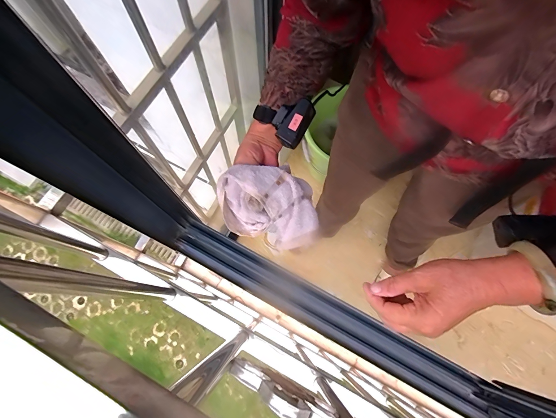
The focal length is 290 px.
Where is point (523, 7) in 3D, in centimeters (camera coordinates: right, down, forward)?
(14.5, -11.9, 16.8)

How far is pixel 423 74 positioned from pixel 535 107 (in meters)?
0.087

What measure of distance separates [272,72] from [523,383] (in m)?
1.401

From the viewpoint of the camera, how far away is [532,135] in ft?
0.796

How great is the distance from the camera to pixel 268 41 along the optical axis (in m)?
0.668

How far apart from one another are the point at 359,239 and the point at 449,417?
0.674 meters

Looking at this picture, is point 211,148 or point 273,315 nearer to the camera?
point 211,148

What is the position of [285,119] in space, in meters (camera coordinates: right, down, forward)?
(0.011, -0.129, 0.413)

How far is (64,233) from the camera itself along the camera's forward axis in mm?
500

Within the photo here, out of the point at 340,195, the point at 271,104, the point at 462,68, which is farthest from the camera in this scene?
the point at 340,195

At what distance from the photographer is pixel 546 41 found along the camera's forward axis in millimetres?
171

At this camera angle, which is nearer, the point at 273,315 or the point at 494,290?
the point at 494,290

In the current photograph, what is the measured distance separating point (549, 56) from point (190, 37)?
602 mm

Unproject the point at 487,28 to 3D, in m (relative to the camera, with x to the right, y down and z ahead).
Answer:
(0.139, -0.120, 0.190)

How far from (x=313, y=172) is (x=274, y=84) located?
0.788 meters

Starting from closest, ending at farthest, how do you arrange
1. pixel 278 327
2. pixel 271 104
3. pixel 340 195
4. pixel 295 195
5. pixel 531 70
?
pixel 531 70
pixel 295 195
pixel 271 104
pixel 340 195
pixel 278 327

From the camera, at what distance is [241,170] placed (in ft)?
1.237

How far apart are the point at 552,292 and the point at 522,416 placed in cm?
35.5

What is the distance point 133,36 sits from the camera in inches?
42.08

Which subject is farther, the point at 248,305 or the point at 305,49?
the point at 248,305

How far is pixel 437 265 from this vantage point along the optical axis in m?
0.289

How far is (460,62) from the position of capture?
0.219 m

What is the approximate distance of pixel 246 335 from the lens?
0.405 m
